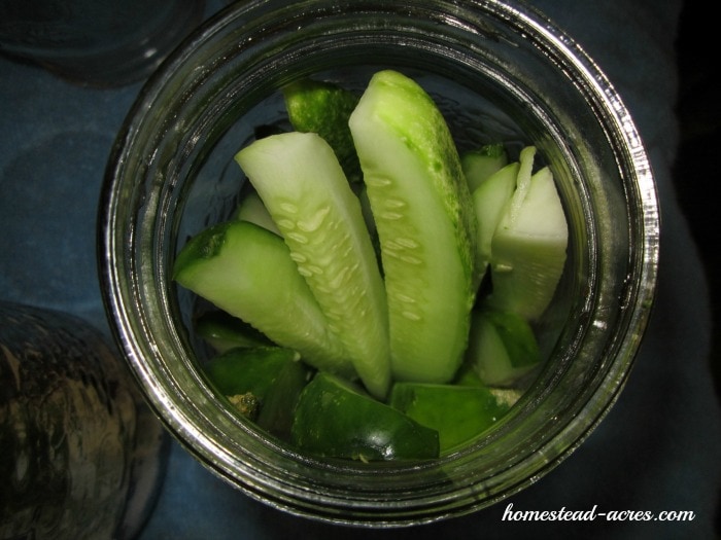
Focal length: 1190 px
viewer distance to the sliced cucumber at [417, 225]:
23.8 cm
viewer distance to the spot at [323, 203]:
24.3 cm
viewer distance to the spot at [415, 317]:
25.4 cm
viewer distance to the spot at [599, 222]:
25.7 cm
